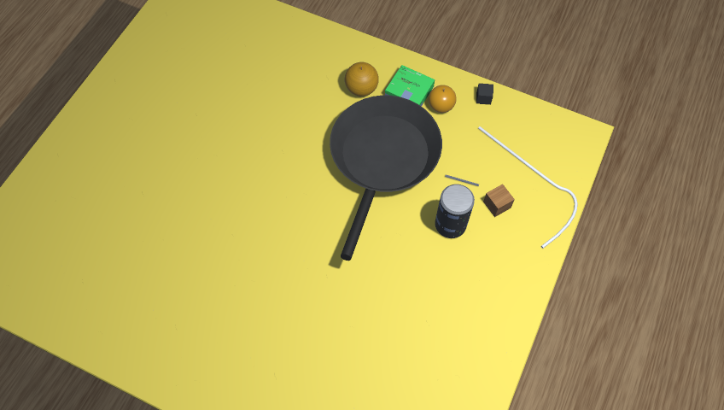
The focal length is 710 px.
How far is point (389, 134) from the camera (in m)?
1.571
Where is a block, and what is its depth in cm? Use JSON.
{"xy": [499, 200], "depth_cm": 145.7}
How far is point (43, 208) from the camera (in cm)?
149.6
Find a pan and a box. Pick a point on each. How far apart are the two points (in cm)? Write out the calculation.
Pan: pixel (383, 150), depth ≈ 155.3 cm
Box: pixel (410, 85), depth ≈ 159.9 cm
Difference in the image plane ≈ 16.1 cm
Depth difference = 159.9 - 155.3 = 4.6 cm
Total distance = sqrt(difference in the image plane^2 + depth difference^2) = sqrt(16.1^2 + 4.6^2) = 16.7 cm
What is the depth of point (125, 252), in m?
1.452
